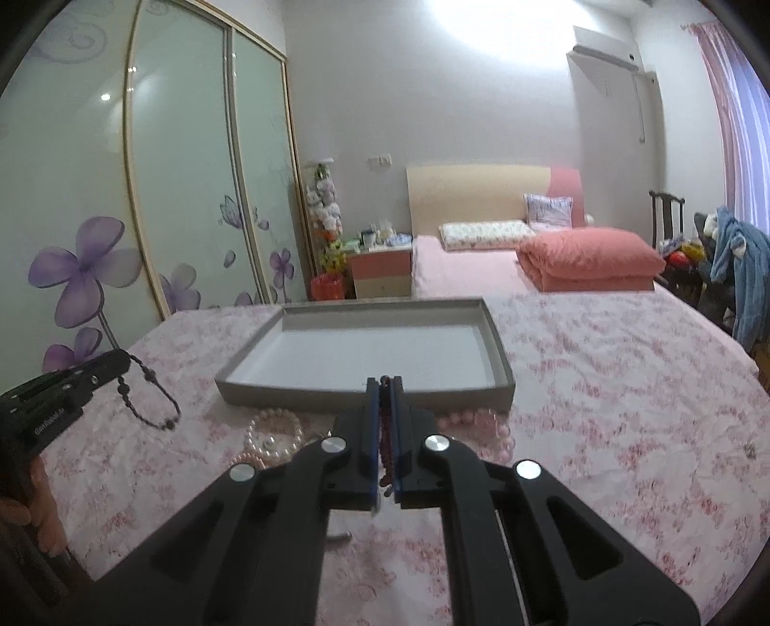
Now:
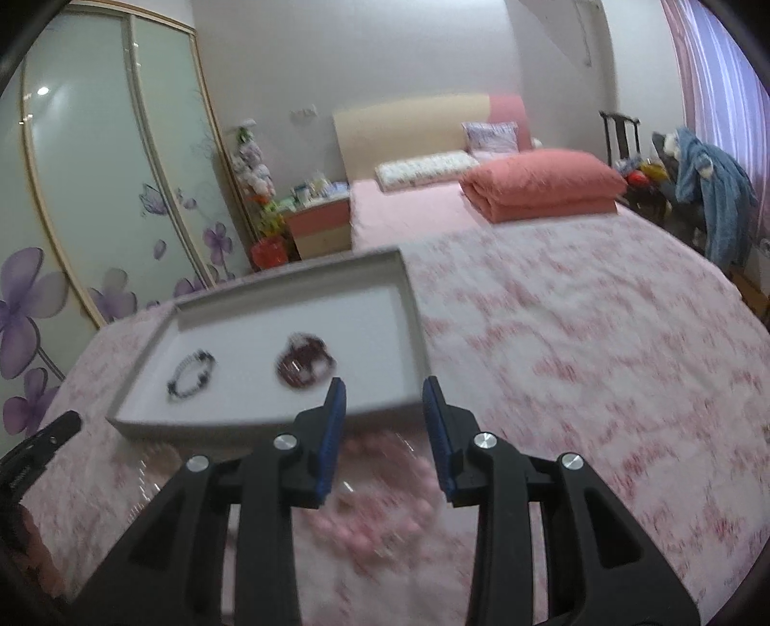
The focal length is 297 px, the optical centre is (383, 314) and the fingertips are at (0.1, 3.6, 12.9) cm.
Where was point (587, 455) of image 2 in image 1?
[605, 439]
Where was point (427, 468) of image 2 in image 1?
[506, 431]
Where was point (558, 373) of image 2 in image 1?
[588, 391]
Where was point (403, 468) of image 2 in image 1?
[489, 432]
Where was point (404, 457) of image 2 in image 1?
[489, 426]
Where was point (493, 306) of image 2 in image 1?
[546, 347]
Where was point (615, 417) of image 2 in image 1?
[625, 421]
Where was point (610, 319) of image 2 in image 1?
[627, 363]
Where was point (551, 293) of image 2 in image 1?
[587, 342]
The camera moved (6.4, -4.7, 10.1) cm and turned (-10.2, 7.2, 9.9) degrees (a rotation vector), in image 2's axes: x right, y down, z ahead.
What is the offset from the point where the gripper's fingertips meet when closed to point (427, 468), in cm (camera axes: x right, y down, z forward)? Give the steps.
In image 1: (506, 431)
Lens distortion: noticeable, but triangulation still works here
Corrected for the turn = (506, 431) rotated by (10.2, -7.2, -9.9) degrees = (472, 352)
Disparity in y = 352 − 468 = -116 px
Pixels from centre = 352 − 314 = 38 px
Depth = (focal length × move down − pixels from centre × move ahead) / disparity = (297 × (-4.7) − 38 × 10.1) / (-116) = (-1395.9 − 383.8) / (-116) = -1779.7 / (-116) = 15.3 cm
Right of the camera ≈ 2.5 cm
Down from the camera ≈ 8.9 cm
Offset = (right, down, depth) − fingertips = (2.5, 8.9, 15.3) − (0.1, 3.6, 12.9) = (2.4, 5.3, 2.4) cm
Between the fingers? no
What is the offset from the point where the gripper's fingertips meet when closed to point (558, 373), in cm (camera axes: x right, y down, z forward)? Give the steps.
In image 1: (588, 391)
Lens distortion: noticeable, but triangulation still works here
Corrected for the turn = (588, 391) rotated by (10.2, -7.2, -9.9) degrees = (539, 303)
Disparity in y = 303 − 373 = -70 px
Pixels from centre = 303 − 314 = -11 px
Depth = (focal length × move down − pixels from centre × move ahead) / disparity = (297 × (-4.7) − (-11) × 10.1) / (-70) = (-1395.9 − (-111.1)) / (-70) = -1284.8 / (-70) = 18.4 cm
Right of the camera ≈ 12.7 cm
Down from the camera ≈ 4.3 cm
Offset = (right, down, depth) − fingertips = (12.7, 4.3, 18.4) − (0.1, 3.6, 12.9) = (12.6, 0.7, 5.5) cm
Between the fingers? no
